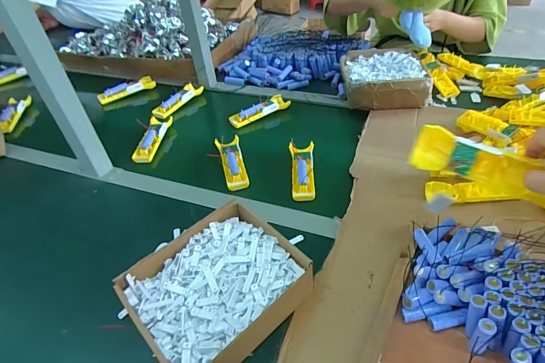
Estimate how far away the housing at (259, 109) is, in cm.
89.4
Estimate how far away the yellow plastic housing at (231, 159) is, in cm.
73.4
